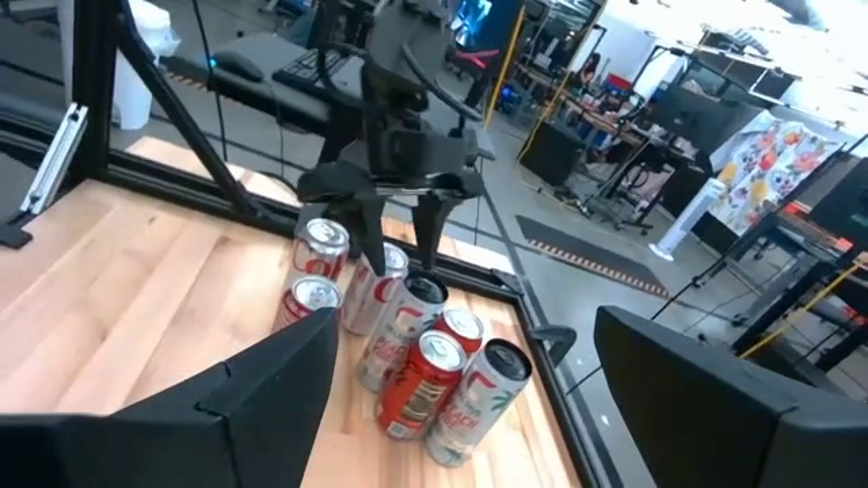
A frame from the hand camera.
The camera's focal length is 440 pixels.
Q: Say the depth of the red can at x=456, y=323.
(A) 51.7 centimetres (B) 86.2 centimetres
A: (A)
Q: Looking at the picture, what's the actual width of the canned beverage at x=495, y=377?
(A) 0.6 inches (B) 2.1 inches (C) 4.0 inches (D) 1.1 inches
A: (B)
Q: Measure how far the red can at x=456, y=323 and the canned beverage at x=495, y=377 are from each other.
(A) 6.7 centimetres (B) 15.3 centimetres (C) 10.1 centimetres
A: (C)
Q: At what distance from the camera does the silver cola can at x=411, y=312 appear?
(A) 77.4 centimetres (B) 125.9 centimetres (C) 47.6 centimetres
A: (C)
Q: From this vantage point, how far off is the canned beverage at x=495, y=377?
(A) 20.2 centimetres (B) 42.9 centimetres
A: (B)
